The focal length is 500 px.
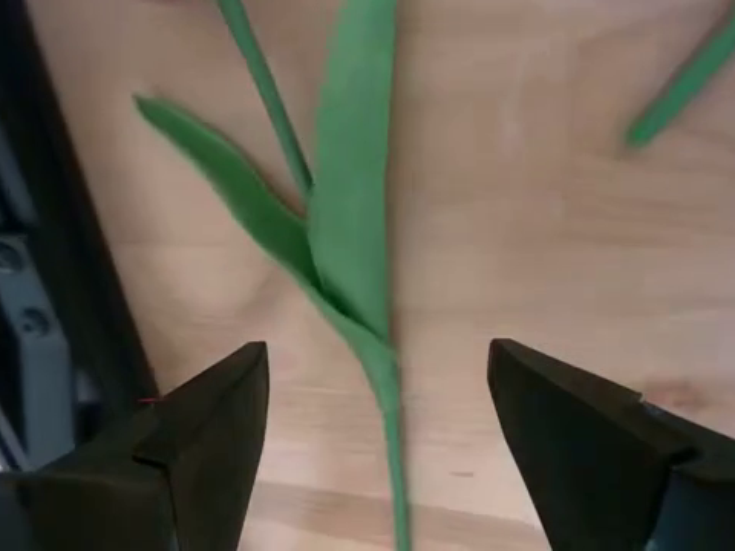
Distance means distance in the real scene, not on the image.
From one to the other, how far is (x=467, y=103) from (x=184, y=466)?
0.298ft

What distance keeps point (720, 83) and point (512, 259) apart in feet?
0.171

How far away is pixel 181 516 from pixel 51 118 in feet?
0.389

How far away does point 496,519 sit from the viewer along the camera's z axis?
0.169 m

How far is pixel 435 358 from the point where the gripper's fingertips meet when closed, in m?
0.038

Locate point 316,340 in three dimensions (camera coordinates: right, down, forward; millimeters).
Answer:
(-16, 20, 150)

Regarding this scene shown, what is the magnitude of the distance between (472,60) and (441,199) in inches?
1.23

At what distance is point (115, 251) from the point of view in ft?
0.497

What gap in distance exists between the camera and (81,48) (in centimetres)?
12.3

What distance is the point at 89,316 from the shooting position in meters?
0.147

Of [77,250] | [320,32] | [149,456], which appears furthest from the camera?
[77,250]

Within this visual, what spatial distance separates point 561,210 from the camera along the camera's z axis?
11.7cm

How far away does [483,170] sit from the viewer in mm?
117

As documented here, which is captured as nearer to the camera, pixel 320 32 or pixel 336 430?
pixel 320 32

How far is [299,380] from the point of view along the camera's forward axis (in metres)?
0.160

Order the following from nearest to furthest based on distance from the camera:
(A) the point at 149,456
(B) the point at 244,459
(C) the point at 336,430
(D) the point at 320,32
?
1. (A) the point at 149,456
2. (B) the point at 244,459
3. (D) the point at 320,32
4. (C) the point at 336,430

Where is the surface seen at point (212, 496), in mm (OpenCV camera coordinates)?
(-23, 33, 72)

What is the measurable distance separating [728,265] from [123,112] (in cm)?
15.2

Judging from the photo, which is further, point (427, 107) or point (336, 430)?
point (336, 430)

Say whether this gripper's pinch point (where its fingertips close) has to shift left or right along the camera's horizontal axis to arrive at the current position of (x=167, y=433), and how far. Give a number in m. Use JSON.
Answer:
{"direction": "left", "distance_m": 0.028}

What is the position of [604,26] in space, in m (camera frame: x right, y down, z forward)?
(0.045, -0.048, 0.099)

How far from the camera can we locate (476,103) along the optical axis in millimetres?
110

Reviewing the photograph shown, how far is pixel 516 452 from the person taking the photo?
9.4 centimetres

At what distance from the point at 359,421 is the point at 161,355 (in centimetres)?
7.3

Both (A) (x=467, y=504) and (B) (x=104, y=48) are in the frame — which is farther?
(A) (x=467, y=504)

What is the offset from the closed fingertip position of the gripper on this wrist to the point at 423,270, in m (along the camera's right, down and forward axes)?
(0.013, -0.022, 0.022)

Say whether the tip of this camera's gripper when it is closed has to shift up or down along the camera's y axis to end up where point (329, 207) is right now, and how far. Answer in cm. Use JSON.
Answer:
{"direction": "up", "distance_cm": 3.6}
